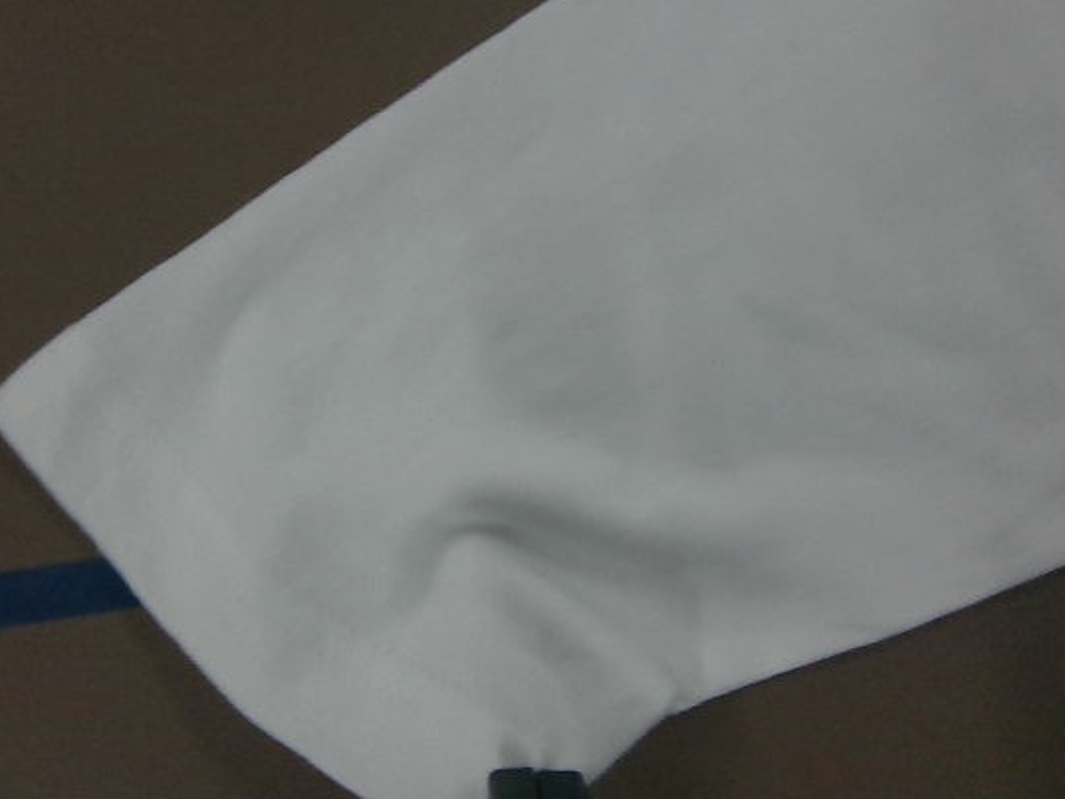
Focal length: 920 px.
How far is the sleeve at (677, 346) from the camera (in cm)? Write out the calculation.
Actual size ≈ 13.6 cm
Edge pixels: (488, 43), (863, 643)
Size in the image = √((863 − 488)² + (643 − 43)²) = 708 px
Depth = focal length × actual size ÷ size in the image = 920 × 13.6 ÷ 708 = 17.7 cm
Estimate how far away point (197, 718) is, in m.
0.167
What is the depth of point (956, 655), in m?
0.178
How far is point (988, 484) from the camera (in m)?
0.180
